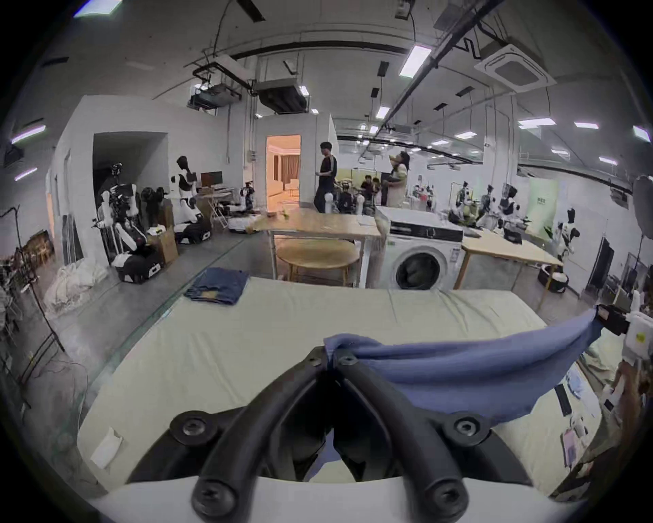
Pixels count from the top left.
camera range to point (322, 283) - 2.1 meters
real distance point (318, 152) to point (217, 210) - 3.5 meters
distance from point (322, 283) to point (372, 283) - 0.7 meters
point (257, 261) camera distance - 2.4 meters
